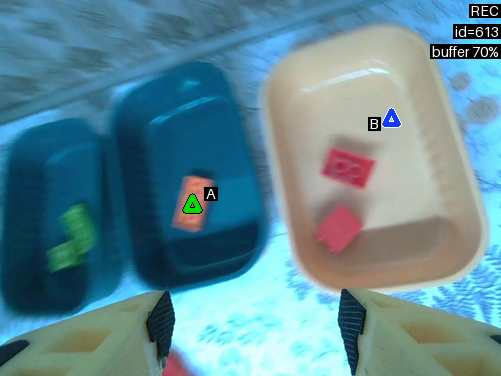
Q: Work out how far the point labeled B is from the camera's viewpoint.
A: 33.3 centimetres from the camera.
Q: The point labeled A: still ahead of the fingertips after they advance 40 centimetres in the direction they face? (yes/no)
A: No
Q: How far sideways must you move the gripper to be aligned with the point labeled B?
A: Around 15.3 centimetres right.
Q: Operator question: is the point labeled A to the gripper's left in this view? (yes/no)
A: Yes
